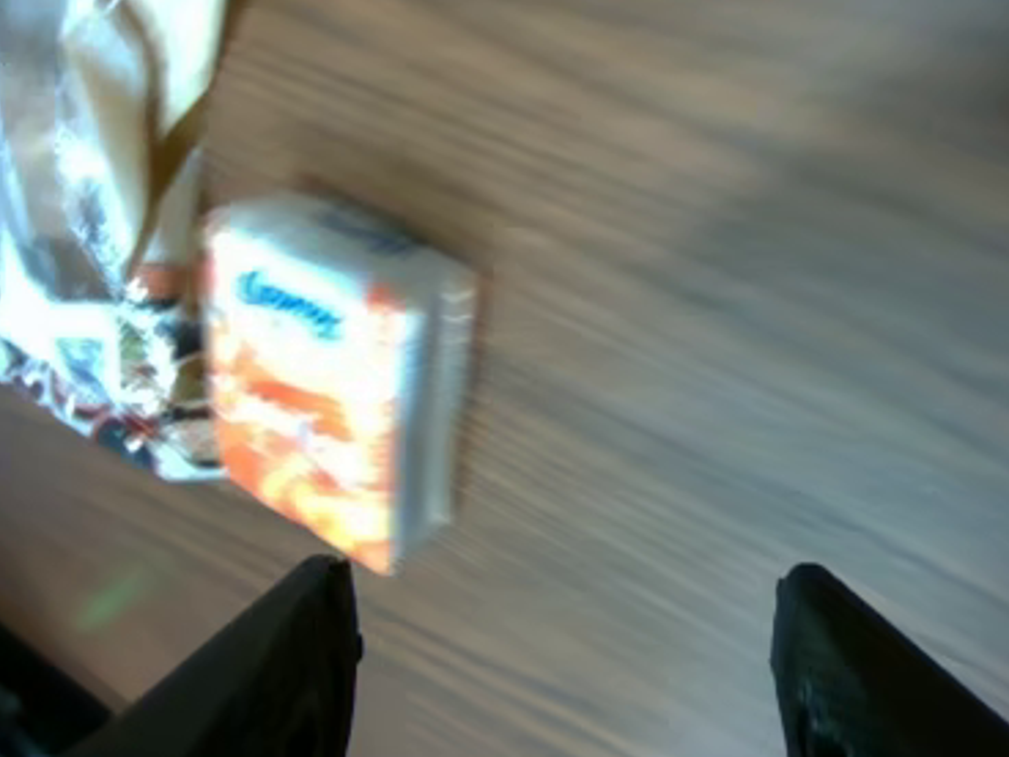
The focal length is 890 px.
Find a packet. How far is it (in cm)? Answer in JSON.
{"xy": [335, 300], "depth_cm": 16.8}
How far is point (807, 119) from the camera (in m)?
0.137
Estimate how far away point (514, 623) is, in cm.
22.4
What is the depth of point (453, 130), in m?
0.171
